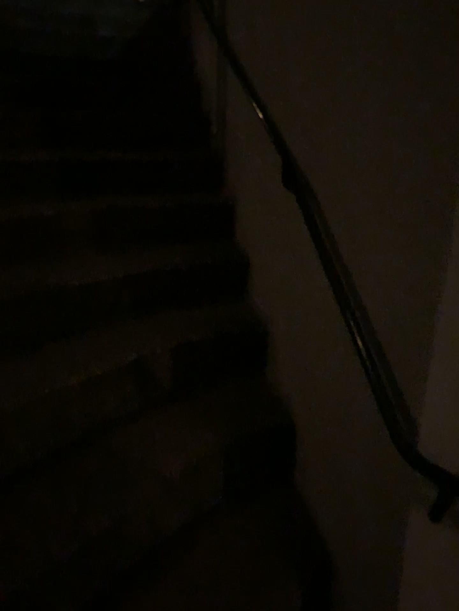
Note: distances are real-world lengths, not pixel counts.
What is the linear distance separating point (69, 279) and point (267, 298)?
68 cm

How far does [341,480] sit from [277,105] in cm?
110

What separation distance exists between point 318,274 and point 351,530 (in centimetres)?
63

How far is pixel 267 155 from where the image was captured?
180cm

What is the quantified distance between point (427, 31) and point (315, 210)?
1.75 ft

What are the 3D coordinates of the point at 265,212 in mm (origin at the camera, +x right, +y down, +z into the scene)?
(129, -303, 1810)

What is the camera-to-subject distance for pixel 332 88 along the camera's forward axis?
117 cm

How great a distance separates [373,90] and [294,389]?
87cm

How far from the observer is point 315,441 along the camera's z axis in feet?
4.64

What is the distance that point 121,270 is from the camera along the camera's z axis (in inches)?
74.0

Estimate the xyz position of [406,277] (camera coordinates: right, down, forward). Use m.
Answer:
(0.31, -0.04, 0.89)

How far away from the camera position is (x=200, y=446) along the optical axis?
4.74ft

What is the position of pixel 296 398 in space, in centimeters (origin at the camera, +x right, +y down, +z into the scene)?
(20, 29, 152)

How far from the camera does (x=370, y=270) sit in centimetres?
103

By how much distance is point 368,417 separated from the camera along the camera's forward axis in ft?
3.54

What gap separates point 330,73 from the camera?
1.18 metres

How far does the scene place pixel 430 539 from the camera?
914mm
